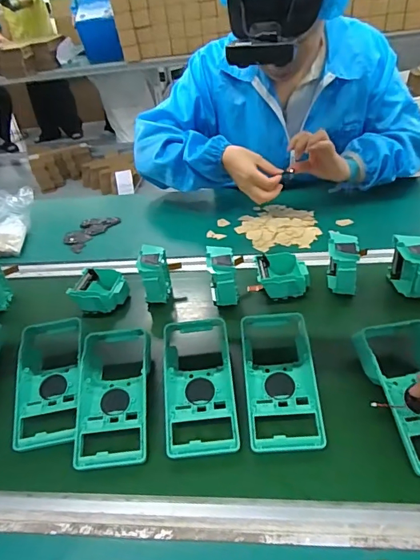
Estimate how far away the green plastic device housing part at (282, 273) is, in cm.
69.1
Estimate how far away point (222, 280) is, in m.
0.653
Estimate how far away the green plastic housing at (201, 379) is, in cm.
53.3
